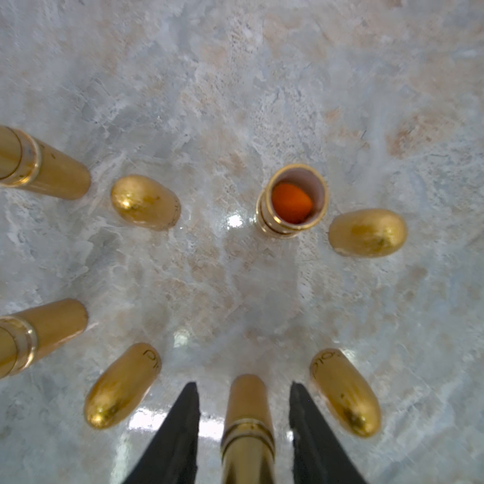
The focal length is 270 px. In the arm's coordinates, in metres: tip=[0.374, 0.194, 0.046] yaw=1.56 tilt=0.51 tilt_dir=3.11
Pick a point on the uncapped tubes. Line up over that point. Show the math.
Uncapped tubes: at (293, 201)
Spot straight below the gripper: (249, 357)
Gap right in the picture ≈ 0.011 m
Gap up in the picture ≈ 0.061 m
Picture right, in the arm's axes = (cos(yaw), sin(yaw)) = (cos(1.56), sin(1.56)) = (0.011, 1.000)
Picture up, in the arm's axes = (-sin(yaw), cos(yaw)) = (-1.000, 0.011)
Move = gap right × picture right + gap up × picture up = 0.011 × (0.011, 1.000) + 0.061 × (-1.000, 0.011) = (-0.061, 0.012) m
Goal = tip + move = (0.374, 0.194) + (-0.061, 0.012) = (0.313, 0.206) m
Distance to move = √((-0.061)² + 0.012²) = 0.062 m
Lined up to begin with (within 0.02 m)? 0.062 ≥ 0.02, so no
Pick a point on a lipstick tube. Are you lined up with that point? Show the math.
Lipstick tube: at (249, 420)
Spot straight below the gripper: (249, 357)
Gap right in the picture ≈ 0.000 m
Gap up in the picture ≈ -0.008 m
Picture right, in the arm's axes = (cos(yaw), sin(yaw)) = (cos(1.56), sin(1.56)) = (0.011, 1.000)
Picture up, in the arm's axes = (-sin(yaw), cos(yaw)) = (-1.000, 0.011)
Move = gap right × picture right + gap up × picture up = 0.000 × (0.011, 1.000) + (-0.008) × (-1.000, 0.011) = (0.008, 0.000) m
Goal = tip + move = (0.374, 0.194) + (0.008, 0.000) = (0.382, 0.194) m
Distance to move = √(0.008² + 0.000²) = 0.008 m
Lined up (within 0.02 m)? 0.008 < 0.02, so yes
